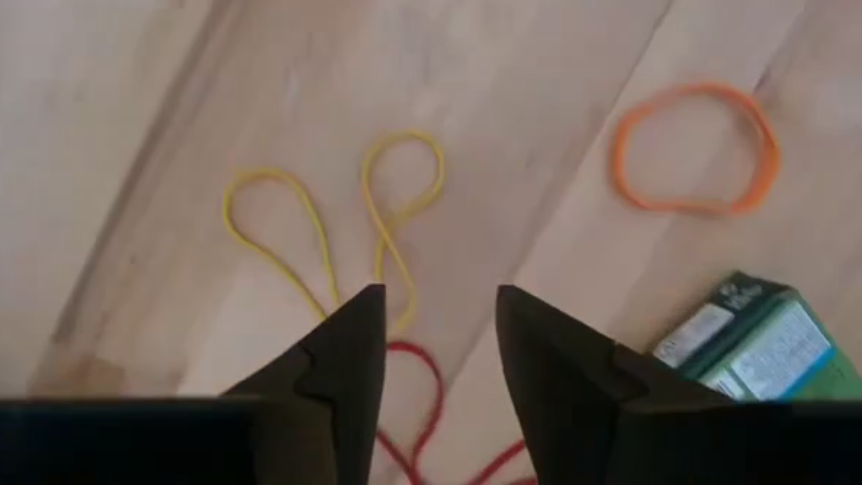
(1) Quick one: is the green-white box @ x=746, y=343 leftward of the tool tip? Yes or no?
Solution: no
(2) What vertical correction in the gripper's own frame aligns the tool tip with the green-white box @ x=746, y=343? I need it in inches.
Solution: down 1.5
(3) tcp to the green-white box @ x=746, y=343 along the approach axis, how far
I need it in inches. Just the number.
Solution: 1.7
